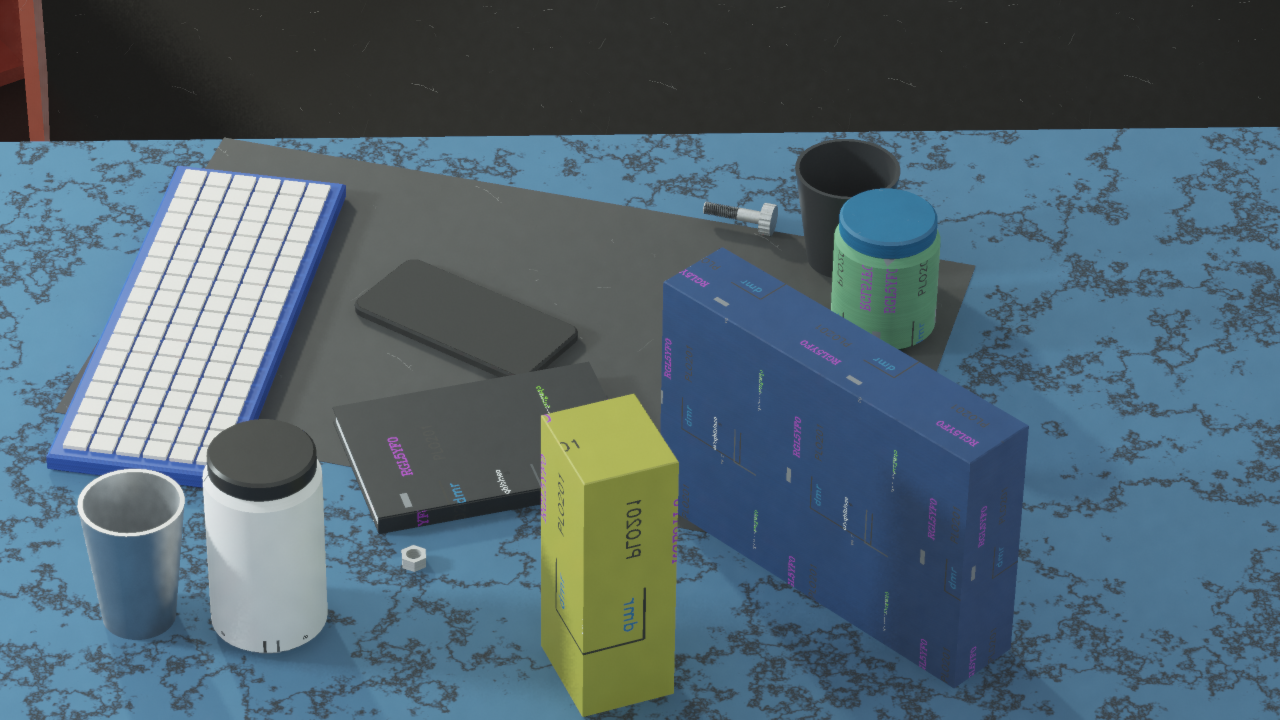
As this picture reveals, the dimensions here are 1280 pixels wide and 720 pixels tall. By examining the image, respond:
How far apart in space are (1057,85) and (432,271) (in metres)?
1.531

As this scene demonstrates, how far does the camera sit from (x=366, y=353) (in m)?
3.239

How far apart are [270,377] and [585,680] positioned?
41.3cm

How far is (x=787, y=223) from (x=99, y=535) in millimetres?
677

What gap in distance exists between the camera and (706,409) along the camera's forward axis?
3021mm

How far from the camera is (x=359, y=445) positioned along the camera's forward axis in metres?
3.133

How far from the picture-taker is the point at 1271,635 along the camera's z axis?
3006mm

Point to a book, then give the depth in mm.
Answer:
(457, 445), 3134 mm

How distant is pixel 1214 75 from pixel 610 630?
1.983m

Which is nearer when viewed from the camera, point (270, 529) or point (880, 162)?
point (270, 529)

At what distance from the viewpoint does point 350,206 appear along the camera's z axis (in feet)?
11.101

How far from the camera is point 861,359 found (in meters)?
2.928

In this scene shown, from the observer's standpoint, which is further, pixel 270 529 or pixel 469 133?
pixel 469 133

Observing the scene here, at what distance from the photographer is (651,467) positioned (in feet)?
9.280

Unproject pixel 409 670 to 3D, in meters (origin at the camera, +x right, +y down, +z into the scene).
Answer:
(-0.152, 0.204, 2.968)

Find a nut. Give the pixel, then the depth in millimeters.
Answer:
(412,562), 3043 millimeters

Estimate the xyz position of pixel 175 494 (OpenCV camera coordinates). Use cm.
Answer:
(-30.5, 8.8, 296.4)

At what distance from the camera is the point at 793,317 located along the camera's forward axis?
2.963m
